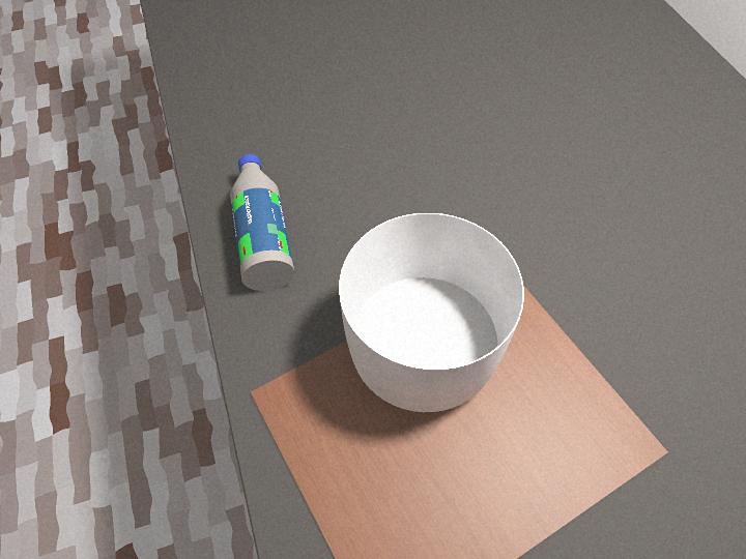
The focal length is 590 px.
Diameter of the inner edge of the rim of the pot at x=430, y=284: 18.1 centimetres
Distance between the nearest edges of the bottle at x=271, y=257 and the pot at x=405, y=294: 8.6 centimetres
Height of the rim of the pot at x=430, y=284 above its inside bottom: 12.0 centimetres
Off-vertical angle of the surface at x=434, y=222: 0 degrees
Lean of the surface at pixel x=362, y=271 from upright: 2 degrees
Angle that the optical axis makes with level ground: 57 degrees
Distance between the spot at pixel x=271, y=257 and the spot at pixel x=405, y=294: 16.7 centimetres
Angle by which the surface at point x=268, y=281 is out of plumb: 0 degrees
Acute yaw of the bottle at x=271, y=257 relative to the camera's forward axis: 12 degrees
